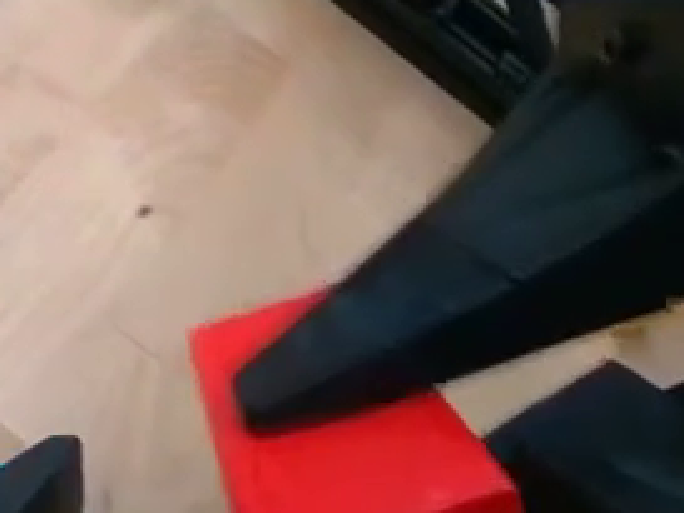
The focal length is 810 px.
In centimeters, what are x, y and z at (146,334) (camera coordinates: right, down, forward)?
(-5.8, 2.3, 23.3)

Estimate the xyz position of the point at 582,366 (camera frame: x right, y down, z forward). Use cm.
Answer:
(9.9, 4.7, 35.6)

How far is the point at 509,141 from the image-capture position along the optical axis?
0.12 meters

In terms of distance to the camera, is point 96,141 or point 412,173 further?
point 412,173

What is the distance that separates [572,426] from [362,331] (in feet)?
0.17

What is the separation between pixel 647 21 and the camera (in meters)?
0.11

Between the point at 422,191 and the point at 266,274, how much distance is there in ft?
0.35

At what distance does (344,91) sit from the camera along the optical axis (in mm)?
369

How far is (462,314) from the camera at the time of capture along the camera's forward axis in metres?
0.10

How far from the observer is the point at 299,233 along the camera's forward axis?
298mm

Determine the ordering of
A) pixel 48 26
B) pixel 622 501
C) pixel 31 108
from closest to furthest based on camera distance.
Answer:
1. pixel 622 501
2. pixel 31 108
3. pixel 48 26

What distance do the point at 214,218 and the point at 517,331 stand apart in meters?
0.19

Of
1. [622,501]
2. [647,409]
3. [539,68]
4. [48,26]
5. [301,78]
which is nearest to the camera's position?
[622,501]

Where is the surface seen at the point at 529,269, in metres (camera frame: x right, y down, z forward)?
(0.021, 0.002, 0.099)

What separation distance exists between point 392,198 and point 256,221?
0.244ft

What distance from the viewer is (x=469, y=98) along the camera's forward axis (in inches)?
16.53

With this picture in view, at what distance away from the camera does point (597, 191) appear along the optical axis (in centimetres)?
10.5

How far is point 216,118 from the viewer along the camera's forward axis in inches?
12.12

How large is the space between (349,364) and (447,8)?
0.35 m

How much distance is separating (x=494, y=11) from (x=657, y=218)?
366 millimetres

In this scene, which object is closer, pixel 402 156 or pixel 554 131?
pixel 554 131

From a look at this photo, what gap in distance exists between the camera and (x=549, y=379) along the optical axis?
0.34 meters

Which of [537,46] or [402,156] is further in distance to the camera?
[537,46]
